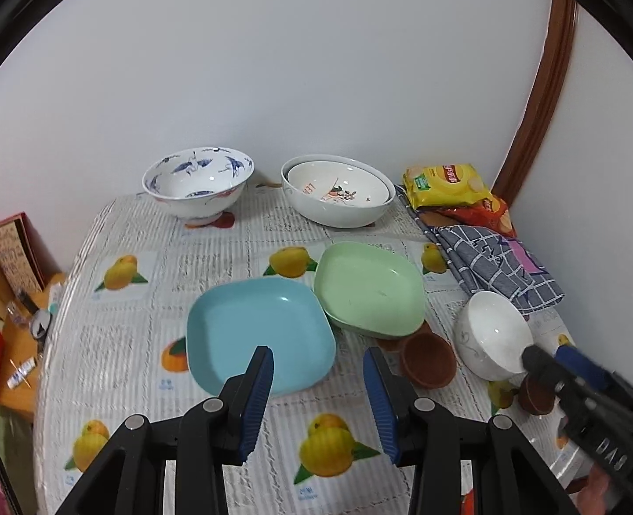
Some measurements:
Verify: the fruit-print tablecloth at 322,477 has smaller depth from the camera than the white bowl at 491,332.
yes
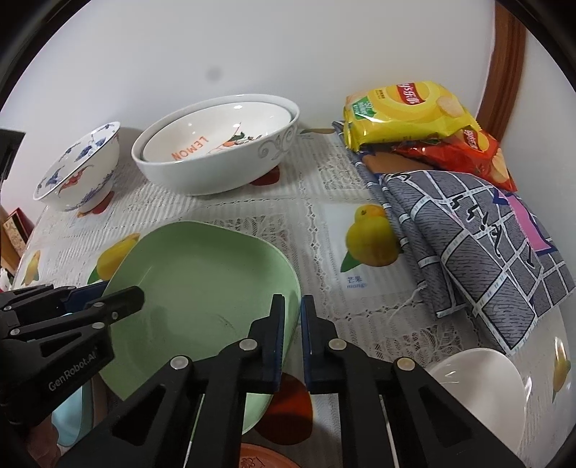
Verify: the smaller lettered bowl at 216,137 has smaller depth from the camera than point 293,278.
no
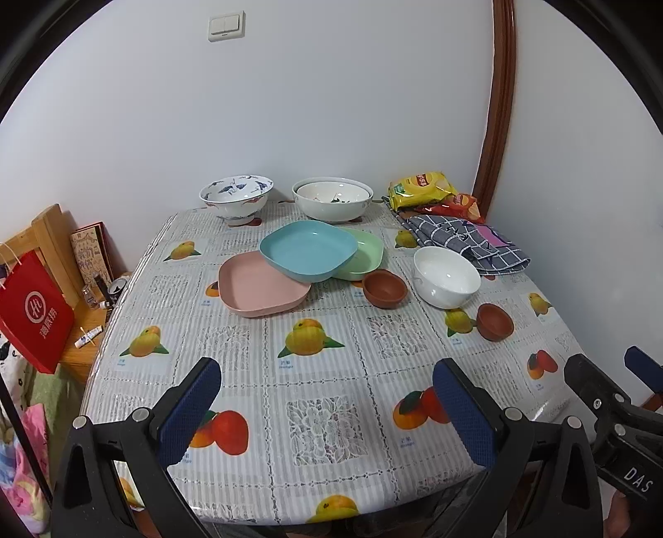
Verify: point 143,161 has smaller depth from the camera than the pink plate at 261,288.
no
